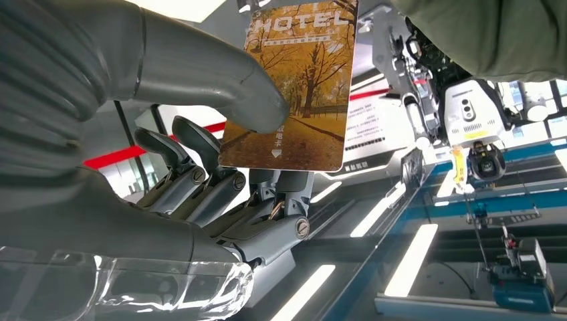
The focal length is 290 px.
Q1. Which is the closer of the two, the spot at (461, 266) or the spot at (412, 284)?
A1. The spot at (412, 284) is closest.

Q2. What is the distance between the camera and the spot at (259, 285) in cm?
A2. Somewhere near 350 cm.

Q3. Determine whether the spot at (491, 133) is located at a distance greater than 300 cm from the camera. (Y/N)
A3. N.

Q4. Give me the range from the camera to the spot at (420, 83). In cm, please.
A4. Approximately 181 cm.

